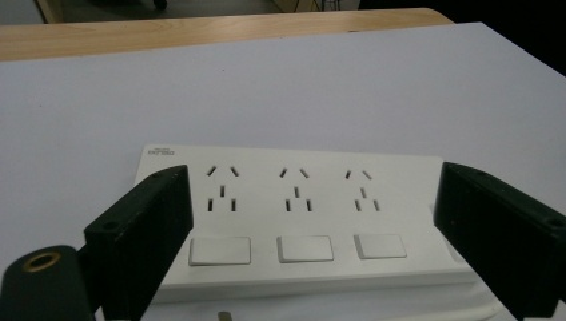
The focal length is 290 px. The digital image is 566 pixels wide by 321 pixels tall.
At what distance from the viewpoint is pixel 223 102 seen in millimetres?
249

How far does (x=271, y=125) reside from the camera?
24.2 cm

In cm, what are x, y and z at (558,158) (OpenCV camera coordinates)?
(27.8, -0.2, 28.8)

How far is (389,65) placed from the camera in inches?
13.63

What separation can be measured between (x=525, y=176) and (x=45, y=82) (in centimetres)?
41.5

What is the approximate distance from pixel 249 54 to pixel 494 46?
404 mm

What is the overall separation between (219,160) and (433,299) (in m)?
0.152

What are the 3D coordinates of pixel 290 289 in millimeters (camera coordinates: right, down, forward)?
(4, 67, 149)

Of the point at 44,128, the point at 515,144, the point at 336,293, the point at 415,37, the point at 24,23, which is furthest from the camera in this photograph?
the point at 24,23

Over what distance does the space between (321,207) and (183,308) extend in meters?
0.090

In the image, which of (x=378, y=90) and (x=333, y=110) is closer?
(x=333, y=110)

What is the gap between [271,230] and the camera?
15.5 cm

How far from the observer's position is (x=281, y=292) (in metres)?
0.150

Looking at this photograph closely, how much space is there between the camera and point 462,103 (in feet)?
1.053

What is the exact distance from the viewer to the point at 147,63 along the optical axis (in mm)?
263

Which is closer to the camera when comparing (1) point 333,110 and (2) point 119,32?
(1) point 333,110

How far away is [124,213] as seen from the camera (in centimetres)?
6.8

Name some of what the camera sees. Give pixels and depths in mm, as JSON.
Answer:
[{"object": "white switch", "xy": [219, 252], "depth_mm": 141}]
